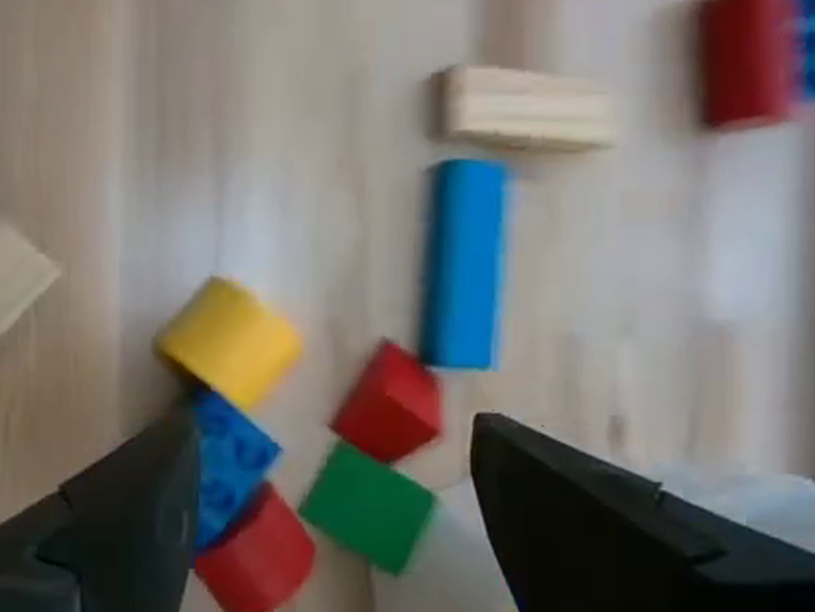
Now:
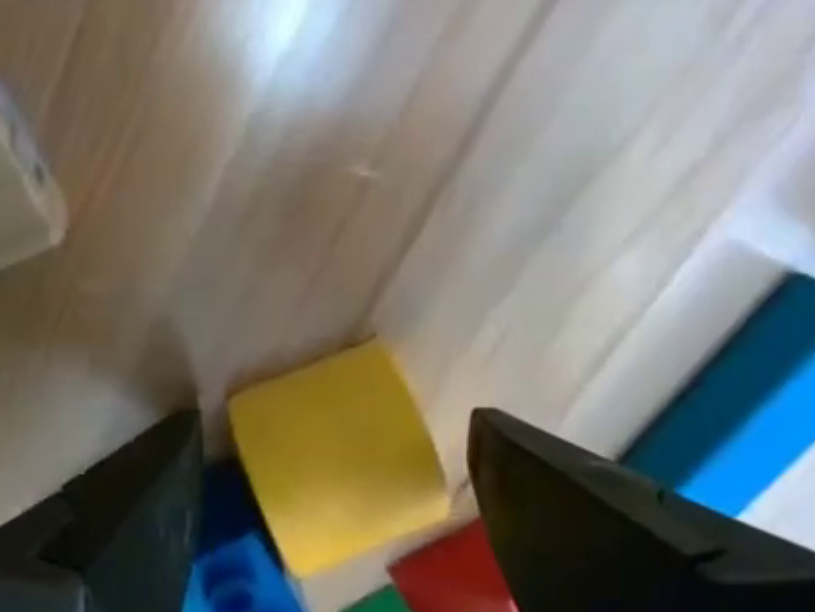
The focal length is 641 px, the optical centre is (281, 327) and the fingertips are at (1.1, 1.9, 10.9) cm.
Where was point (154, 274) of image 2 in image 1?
[109, 263]
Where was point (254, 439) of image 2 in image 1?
[186, 349]
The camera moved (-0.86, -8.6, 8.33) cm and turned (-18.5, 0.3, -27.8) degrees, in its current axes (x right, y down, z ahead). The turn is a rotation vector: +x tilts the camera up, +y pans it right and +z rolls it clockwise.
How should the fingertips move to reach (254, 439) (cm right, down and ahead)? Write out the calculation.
In image 1: (186, 349)
Lens distortion: small
With the camera's turn undone = (186, 349) rotated by (18.5, -0.3, 27.8) degrees = (230, 93)
Parallax in y = 93 - 439 = -346 px
Pixels from centre = 93 - 327 = -234 px
Depth = (focal length * move down - pixels from centre * move ahead) / parallax = (641 * (-8.6) - (-234) * 8.33) / (-346) = (-5512.6 - (-1949.22)) / (-346) = -3563.38 / (-346) = 10.3 cm
Right of the camera = (x - centre x) * depth / focal length = (254 - 281) * 10.3 / 641 = -0.4 cm
Down from the camera = (y - centre y) * depth / focal length = (439 - 327) * 10.3 / 641 = 1.8 cm
From the fingertips = (right, down, depth) - fingertips = (-0.4, 1.8, 10.3) - (1.1, 1.9, 10.9) = (-1.5, -0.1, -0.6) cm
If I closed now, would that point be between the fingertips? yes
